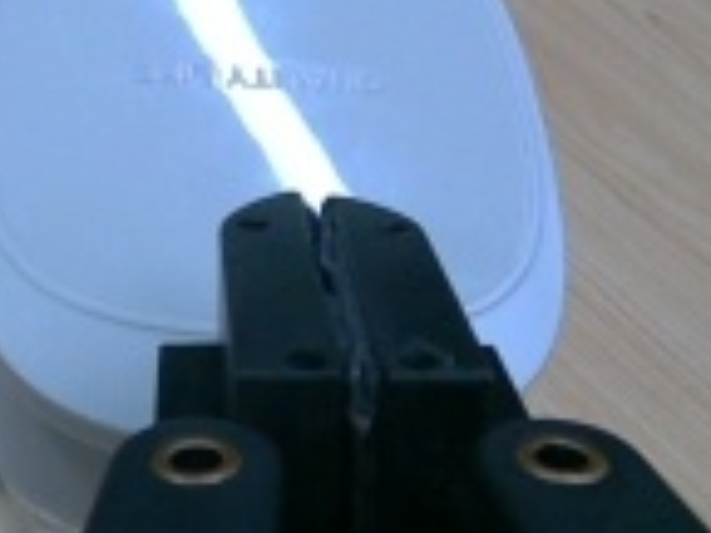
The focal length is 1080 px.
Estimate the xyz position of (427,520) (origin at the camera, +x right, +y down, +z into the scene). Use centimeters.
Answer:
(0.5, 1.9, 8.2)

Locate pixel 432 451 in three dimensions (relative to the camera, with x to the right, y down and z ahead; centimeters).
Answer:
(0.5, 1.4, 8.1)

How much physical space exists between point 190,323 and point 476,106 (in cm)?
6.1

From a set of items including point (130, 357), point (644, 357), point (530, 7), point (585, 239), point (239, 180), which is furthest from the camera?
point (530, 7)

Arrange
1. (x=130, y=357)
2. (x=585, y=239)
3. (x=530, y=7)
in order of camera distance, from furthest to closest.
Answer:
(x=530, y=7), (x=585, y=239), (x=130, y=357)

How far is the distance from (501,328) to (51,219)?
0.055 m

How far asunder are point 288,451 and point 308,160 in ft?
0.221

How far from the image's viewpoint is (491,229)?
142mm

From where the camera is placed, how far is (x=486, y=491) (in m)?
0.071

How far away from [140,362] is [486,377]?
0.150 feet

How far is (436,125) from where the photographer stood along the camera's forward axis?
153 mm

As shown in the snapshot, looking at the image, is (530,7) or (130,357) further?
(530,7)

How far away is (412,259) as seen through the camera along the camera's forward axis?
0.099 metres

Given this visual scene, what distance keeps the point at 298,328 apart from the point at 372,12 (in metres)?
0.088

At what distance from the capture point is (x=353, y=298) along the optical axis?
0.300ft

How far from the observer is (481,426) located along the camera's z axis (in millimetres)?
82

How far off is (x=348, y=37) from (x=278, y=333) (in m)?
0.084

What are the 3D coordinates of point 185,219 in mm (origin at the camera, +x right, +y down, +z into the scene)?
(-21, -6, 129)

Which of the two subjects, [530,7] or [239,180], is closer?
[239,180]

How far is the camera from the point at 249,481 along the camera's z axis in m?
0.070

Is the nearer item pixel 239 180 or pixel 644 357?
pixel 239 180

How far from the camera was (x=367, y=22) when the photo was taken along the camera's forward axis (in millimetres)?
162

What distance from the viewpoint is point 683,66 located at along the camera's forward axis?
377 millimetres
